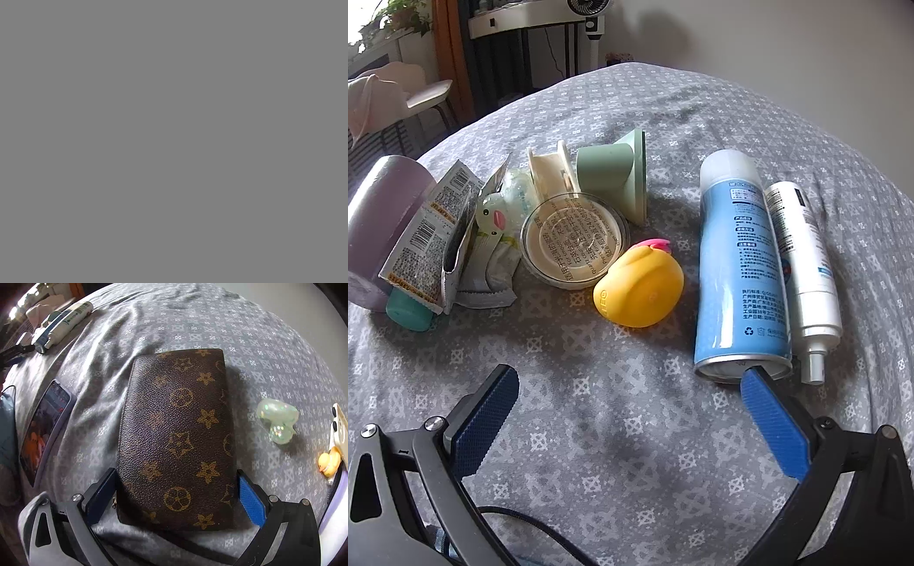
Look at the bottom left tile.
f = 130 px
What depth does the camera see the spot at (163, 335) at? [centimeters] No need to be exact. 17 centimeters
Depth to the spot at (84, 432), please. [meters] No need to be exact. 0.13 meters
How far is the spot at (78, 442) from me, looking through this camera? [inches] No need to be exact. 5 inches
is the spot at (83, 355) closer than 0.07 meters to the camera no
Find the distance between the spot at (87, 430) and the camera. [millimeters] 132 millimeters
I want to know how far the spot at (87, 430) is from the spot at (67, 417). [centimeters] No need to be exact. 5 centimeters
